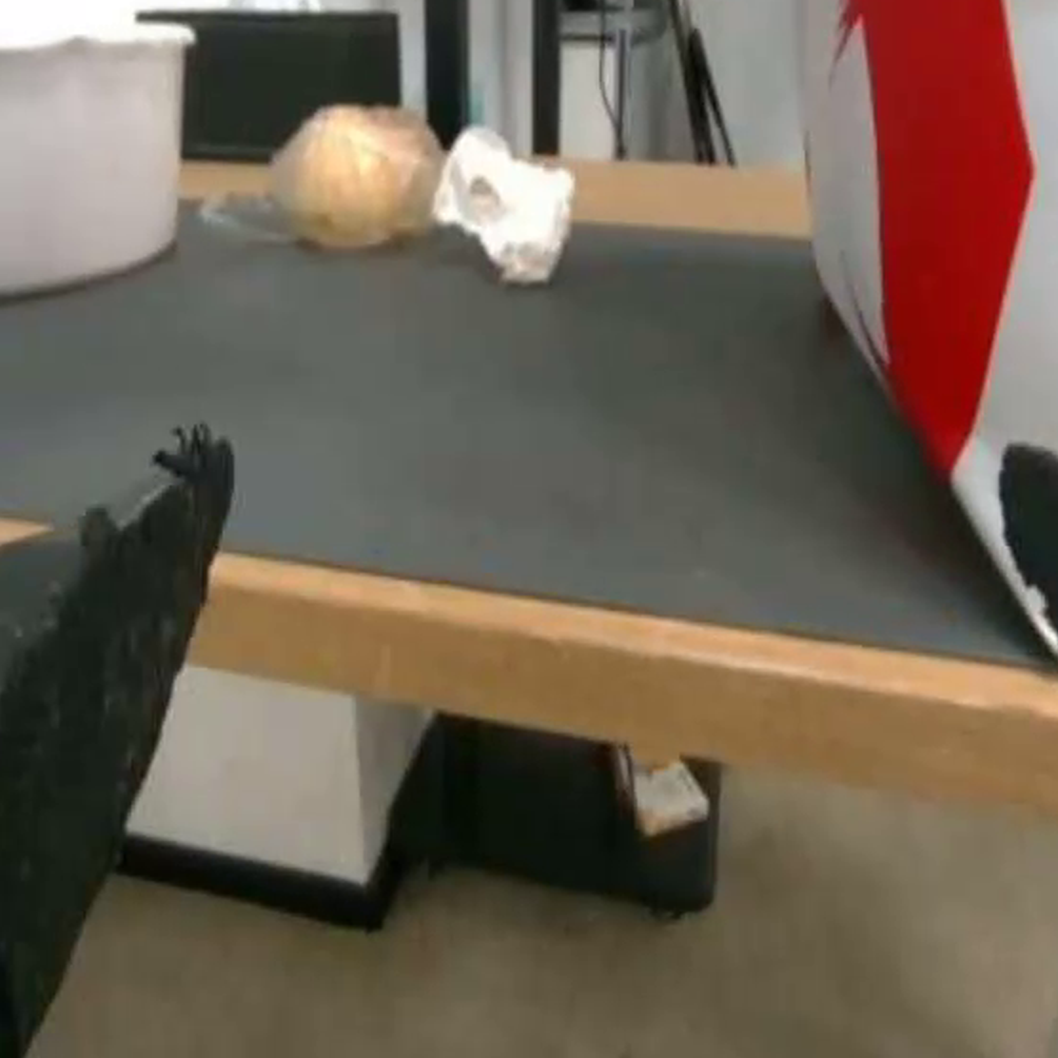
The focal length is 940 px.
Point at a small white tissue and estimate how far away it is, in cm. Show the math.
Location: (507, 200)
Opposite edges: (441, 177), (565, 241)
Size in the image = √((565 − 441)² + (241 − 177)²) = 140 px
Physical size ≈ 7.3 cm
Depth = focal length × physical size / size in the image = 940 × 7.3 / 140 = 49.0 cm
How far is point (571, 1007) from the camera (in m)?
1.120
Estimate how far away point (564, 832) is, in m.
1.300
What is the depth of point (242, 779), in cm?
123.1
